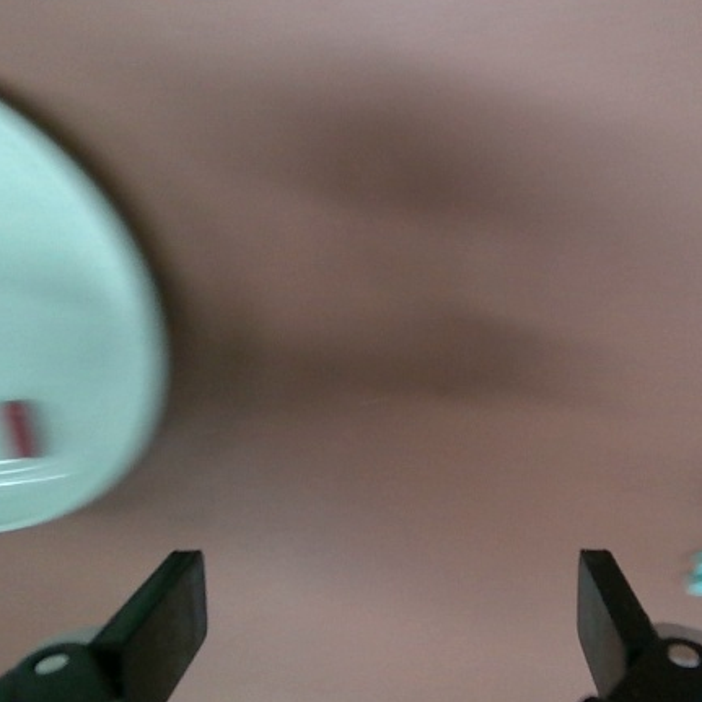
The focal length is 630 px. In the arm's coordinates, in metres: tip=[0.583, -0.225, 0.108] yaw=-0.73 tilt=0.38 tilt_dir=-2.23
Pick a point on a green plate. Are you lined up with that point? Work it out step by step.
Green plate: at (5, 254)
Spot straight below the gripper: (400, 353)
Offset right in the image: about -0.145 m
Offset up in the image: about 0.051 m
Image right, in the arm's axes = (cos(yaw), sin(yaw)) = (cos(-0.73), sin(-0.73)) = (0.745, -0.667)
Image up, in the arm's axes = (-sin(yaw), cos(yaw)) = (0.667, 0.745)
Move = offset right * image right + offset up * image up = -0.145 * (0.745, -0.667) + 0.051 * (0.667, 0.745) = (-0.074, 0.135) m
Target = tip + move = (0.583, -0.225) + (-0.074, 0.135) = (0.509, -0.090) m
Length of the move = sqrt((-0.074)^2 + 0.135^2) = 0.154 m
Lined up (within 0.02 m)? 0.154 >= 0.02, so no
